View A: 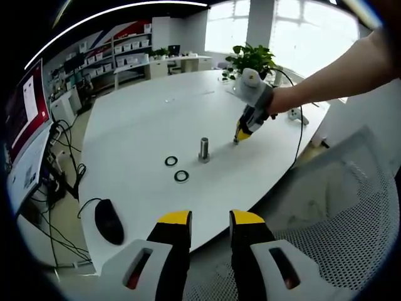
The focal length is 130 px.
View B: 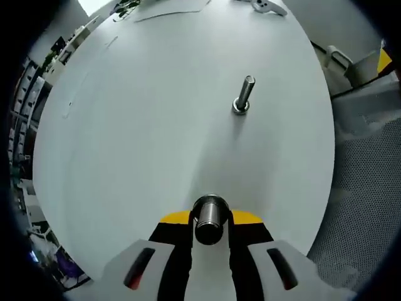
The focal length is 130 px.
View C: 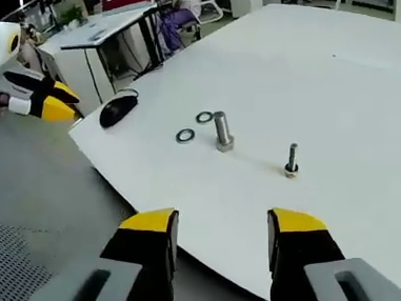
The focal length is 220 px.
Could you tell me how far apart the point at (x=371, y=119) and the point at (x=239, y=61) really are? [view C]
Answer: That's roughly 38.2 cm.
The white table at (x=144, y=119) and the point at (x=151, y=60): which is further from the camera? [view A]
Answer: The point at (x=151, y=60) is farther.
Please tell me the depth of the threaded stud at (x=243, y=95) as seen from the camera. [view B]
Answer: Its depth is about 11.4 cm.
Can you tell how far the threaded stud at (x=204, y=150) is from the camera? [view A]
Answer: 32.5 cm, roughly.
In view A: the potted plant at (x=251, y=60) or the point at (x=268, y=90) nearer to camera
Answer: The point at (x=268, y=90) is closer.
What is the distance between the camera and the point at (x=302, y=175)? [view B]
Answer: Close to 14.1 cm.
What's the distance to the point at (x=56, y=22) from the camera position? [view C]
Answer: 312.4 cm or so.
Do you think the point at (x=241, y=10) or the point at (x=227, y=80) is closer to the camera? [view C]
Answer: That would be the point at (x=227, y=80).
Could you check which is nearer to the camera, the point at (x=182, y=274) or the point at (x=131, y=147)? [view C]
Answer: That would be the point at (x=182, y=274).
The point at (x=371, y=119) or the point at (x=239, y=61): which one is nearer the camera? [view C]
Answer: It's the point at (x=371, y=119).
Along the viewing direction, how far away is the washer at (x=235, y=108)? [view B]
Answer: Roughly 14.0 cm from the viewpoint.
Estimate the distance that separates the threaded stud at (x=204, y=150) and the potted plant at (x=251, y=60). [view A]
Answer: Straight line: 89.2 cm.
